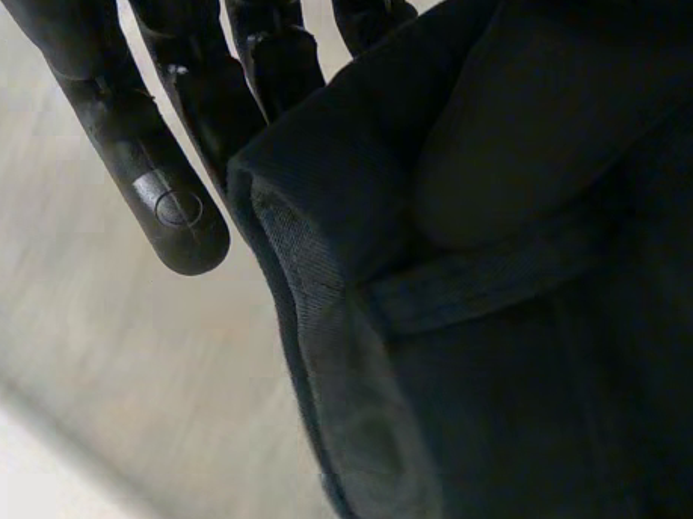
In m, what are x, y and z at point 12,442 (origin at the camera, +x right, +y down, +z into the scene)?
(-0.372, 0.205, 0.655)

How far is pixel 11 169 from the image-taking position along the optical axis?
67.4 cm

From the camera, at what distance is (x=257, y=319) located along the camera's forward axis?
0.64 meters

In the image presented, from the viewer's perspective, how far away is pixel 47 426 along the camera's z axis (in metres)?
0.66

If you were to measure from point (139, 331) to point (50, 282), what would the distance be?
0.12 m

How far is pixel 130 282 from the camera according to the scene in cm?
66.0

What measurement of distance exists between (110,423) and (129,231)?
21.3 cm

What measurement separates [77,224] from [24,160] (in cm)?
9.8

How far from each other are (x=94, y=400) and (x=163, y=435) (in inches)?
3.52

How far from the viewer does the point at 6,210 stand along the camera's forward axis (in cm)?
67.5

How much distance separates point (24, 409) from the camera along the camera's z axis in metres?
0.66

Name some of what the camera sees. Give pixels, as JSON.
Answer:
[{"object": "shorts", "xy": [542, 394]}]

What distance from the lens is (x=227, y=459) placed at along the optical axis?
0.63m

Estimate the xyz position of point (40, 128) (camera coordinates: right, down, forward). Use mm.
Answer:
(-348, -149, 671)

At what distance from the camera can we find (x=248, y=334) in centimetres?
64.2
